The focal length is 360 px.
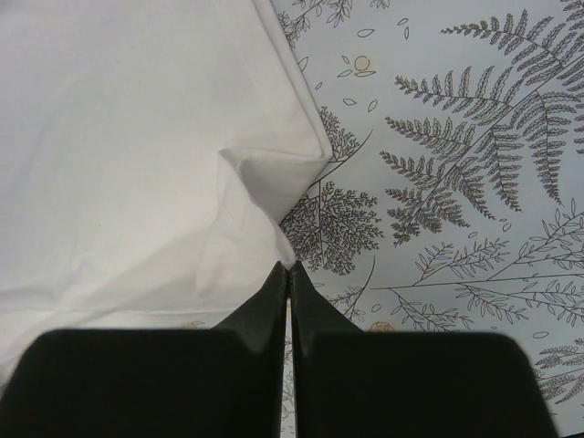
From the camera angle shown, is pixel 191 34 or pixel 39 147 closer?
pixel 191 34

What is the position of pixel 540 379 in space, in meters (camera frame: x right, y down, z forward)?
(0.146, 0.092, 0.208)

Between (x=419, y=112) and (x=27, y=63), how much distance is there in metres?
0.247

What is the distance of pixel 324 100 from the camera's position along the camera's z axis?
7.52 inches

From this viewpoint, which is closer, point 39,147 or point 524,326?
point 524,326

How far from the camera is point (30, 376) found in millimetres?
32

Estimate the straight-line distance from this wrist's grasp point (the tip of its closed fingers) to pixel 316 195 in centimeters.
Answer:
7.1

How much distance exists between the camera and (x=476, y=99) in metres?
0.172

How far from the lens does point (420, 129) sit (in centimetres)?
18.3

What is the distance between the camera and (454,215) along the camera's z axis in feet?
0.631

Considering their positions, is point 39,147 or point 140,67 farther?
point 39,147

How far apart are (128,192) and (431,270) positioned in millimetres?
201

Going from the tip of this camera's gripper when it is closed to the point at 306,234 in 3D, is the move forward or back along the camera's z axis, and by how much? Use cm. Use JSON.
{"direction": "forward", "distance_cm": 6.9}

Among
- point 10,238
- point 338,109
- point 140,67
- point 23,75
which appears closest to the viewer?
point 338,109

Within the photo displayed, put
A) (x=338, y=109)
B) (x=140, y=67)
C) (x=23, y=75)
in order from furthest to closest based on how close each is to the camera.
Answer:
1. (x=23, y=75)
2. (x=140, y=67)
3. (x=338, y=109)

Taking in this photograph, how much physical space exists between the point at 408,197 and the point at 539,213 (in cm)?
6.5

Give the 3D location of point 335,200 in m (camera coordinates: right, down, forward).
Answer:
(0.025, -0.013, 0.207)

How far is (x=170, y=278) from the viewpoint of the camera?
256 millimetres

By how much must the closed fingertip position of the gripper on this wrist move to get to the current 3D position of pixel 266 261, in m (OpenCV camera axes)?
(-0.014, 0.004, 0.069)

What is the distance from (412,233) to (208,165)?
12.8cm

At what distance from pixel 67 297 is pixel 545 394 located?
13.59 inches

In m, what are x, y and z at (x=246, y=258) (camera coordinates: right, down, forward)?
(-0.029, 0.023, 0.227)

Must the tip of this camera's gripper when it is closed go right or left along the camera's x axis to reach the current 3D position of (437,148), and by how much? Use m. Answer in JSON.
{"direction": "right", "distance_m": 0.076}

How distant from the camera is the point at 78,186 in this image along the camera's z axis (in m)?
0.252

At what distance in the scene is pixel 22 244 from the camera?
0.285m

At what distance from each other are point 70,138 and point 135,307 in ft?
0.429

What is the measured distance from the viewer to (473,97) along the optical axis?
0.172 meters
